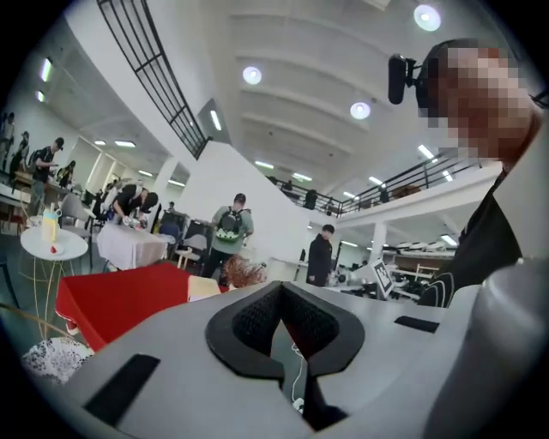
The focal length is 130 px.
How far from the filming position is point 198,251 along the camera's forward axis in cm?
218.3

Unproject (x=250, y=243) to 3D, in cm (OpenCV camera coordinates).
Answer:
(-70.3, 66.5, 331.0)

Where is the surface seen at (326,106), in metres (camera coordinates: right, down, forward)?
(1.635, -3.752, 3.431)

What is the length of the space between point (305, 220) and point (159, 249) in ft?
11.033

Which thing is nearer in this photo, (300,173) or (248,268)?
(248,268)

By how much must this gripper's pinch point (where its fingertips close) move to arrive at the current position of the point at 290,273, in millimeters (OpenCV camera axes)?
(317, 1415, 3100)

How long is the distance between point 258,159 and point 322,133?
435.0cm

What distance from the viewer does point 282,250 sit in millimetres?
3437

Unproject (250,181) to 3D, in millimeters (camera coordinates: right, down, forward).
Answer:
(-781, -1057, 3642)

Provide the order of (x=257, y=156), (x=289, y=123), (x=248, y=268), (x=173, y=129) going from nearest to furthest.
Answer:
(x=248, y=268), (x=173, y=129), (x=289, y=123), (x=257, y=156)

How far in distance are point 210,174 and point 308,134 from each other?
13.526 feet

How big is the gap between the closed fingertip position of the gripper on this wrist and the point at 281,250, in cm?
343.0

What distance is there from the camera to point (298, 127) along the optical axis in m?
4.681

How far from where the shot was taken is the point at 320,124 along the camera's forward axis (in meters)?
4.213

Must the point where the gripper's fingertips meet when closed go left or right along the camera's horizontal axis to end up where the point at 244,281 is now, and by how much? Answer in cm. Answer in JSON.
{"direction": "left", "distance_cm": 19.1}

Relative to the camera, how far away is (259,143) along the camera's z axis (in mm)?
6290

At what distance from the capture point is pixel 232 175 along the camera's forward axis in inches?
141.97

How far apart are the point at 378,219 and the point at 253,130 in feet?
20.814

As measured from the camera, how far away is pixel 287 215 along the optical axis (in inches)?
143.07

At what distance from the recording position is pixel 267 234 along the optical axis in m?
3.436

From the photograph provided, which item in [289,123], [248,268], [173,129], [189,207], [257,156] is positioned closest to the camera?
[248,268]

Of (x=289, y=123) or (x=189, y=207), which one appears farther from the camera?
(x=289, y=123)

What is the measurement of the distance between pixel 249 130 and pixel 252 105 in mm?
1438

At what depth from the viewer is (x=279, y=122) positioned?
472.1 cm

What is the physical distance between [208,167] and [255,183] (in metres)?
1.575

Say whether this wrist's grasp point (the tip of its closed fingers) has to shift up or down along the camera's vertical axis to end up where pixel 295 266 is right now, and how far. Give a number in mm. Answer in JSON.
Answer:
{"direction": "down", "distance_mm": 1224}
